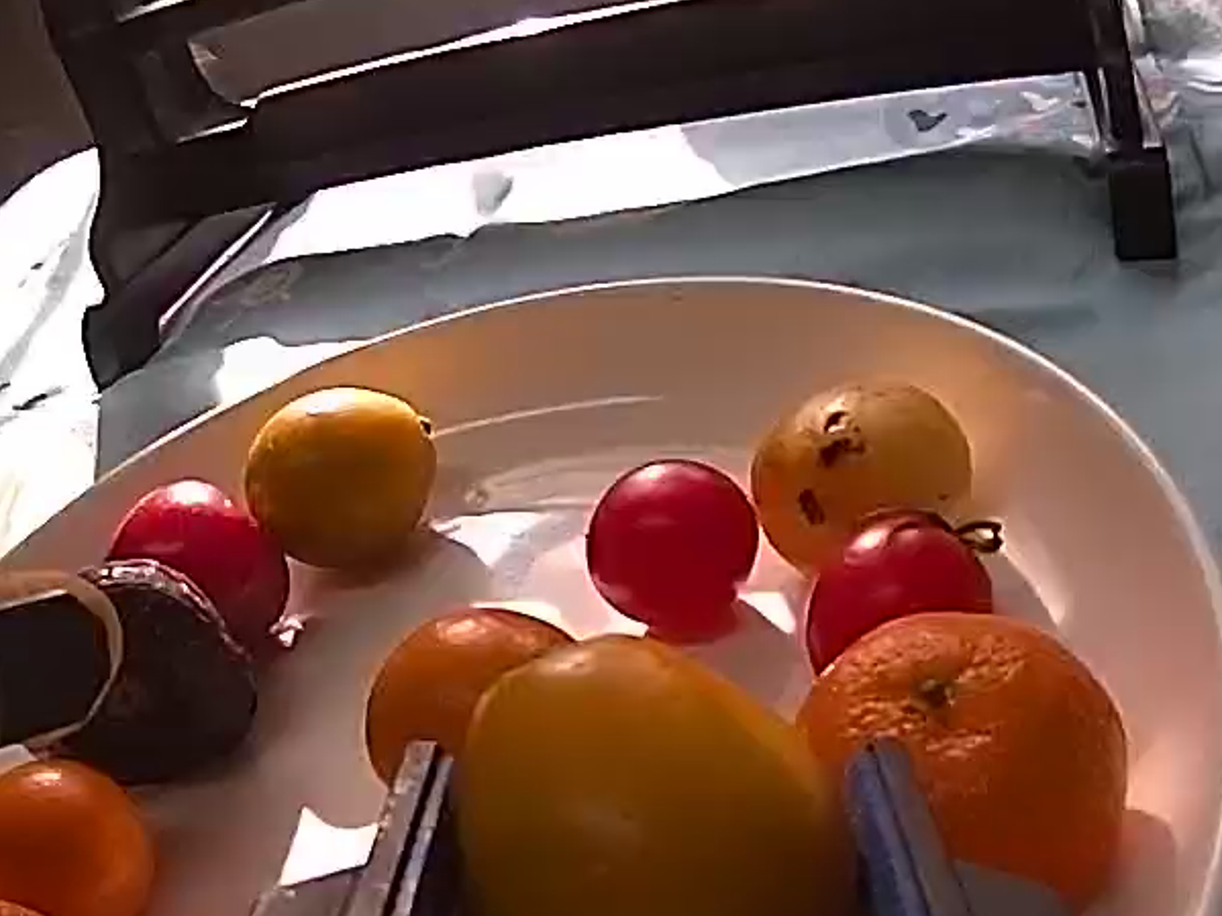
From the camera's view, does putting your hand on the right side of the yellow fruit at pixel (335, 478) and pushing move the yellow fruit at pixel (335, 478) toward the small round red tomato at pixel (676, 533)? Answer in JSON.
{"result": "no"}

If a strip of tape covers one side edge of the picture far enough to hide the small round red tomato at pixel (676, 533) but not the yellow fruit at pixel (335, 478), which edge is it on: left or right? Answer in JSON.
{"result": "right"}

